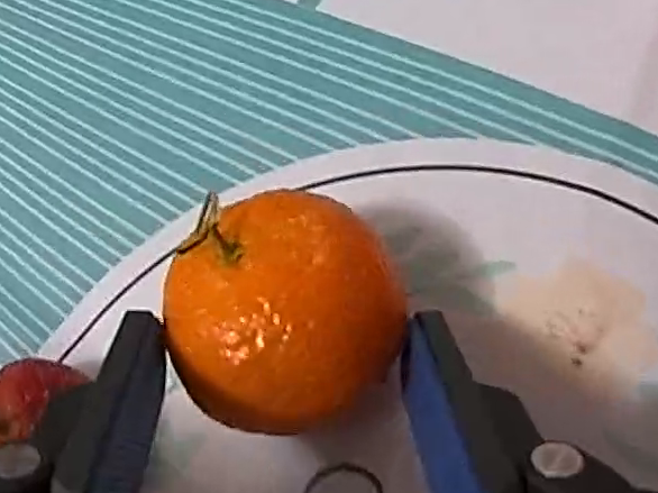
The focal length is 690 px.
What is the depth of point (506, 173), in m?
0.14
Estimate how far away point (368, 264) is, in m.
0.11
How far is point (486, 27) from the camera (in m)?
0.16
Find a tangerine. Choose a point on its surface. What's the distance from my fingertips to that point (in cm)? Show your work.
Where the fingertips would meet: pixel (287, 338), depth: about 12.9 cm
Tangerine: pixel (282, 297), depth: about 10.6 cm
Forward = object depth - fingertip depth = 10.6 - 12.9 = -2.3 cm
Right of the fingertips: about -0.1 cm
Down from the fingertips: about -1.3 cm
Total distance = sqrt(forward^2 + right^2 + down^2) = sqrt((-2.3)^2 + (-0.1)^2 + (-1.3)^2) = 2.6 cm
